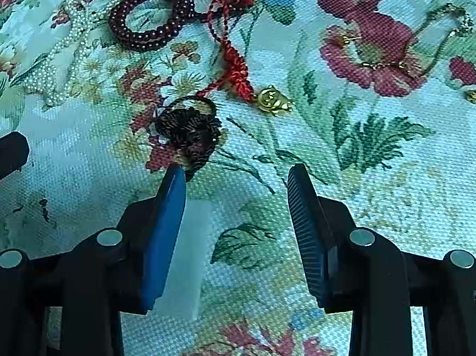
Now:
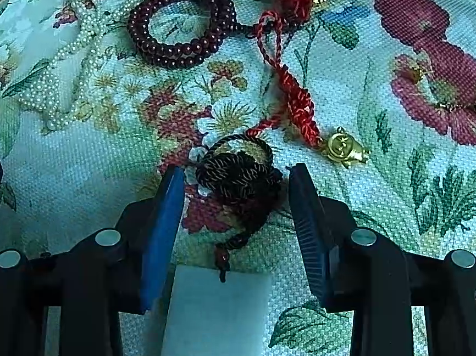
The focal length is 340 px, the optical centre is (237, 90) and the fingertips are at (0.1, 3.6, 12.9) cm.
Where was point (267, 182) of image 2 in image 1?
[209, 129]
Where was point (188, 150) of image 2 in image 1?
[153, 110]
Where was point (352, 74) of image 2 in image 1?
[286, 44]
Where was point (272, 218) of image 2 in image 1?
[214, 157]
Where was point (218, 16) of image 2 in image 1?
[178, 7]
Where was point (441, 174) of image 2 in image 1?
[362, 120]
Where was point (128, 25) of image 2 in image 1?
[109, 20]
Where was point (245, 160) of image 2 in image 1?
[193, 113]
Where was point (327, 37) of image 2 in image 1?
[268, 17]
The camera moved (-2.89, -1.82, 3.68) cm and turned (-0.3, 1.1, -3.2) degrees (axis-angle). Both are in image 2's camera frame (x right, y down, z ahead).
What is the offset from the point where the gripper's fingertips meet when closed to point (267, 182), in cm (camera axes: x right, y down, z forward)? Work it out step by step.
In image 1: (209, 129)
Lens distortion: small
Without the rotation = (209, 129) rotated by (0.3, -1.1, 3.2) degrees = (200, 125)
Disparity in x = 200 − 267 = -67 px
Pixels from centre = 200 − 237 = -37 px
Depth = (focal length × move right − pixels from centre × move ahead) / disparity = (340 × (-2.89) − (-37) × 3.68) / (-67) = (-982.6 − (-136.16)) / (-67) = -846.44 / (-67) = 12.6 cm
Right of the camera = (x − centre x) × depth / focal length = (267 − 237) × 12.6 / 340 = 1.1 cm
Down from the camera = (y − centre y) × depth / focal length = (182 − 90) × 12.6 / 340 = 3.4 cm
Offset = (right, down, depth) − fingertips = (1.1, 3.4, 12.6) − (0.1, 3.6, 12.9) = (1.0, -0.2, -0.3) cm
Between the fingers? yes
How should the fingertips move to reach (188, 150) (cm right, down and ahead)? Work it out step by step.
In image 1: (153, 110)
Lens distortion: small
Without the rotation = (153, 110) rotated by (0.3, -1.1, 3.2) degrees = (145, 103)
Disparity in y = 103 − 150 = -47 px
Pixels from centre = 103 − 90 = 13 px
Depth = (focal length × move down − pixels from centre × move ahead) / disparity = (340 × (-1.82) − 13 × 3.68) / (-47) = (-618.8 − 47.84) / (-47) = -666.64 / (-47) = 14.2 cm
Right of the camera = (x − centre x) × depth / focal length = (188 − 237) × 14.2 / 340 = -2.0 cm
Down from the camera = (y − centre y) × depth / focal length = (150 − 90) × 14.2 / 340 = 2.5 cm
Offset = (right, down, depth) − fingertips = (-2.0, 2.5, 14.2) − (0.1, 3.6, 12.9) = (-2.1, -1.1, 1.3) cm
Between the fingers? no
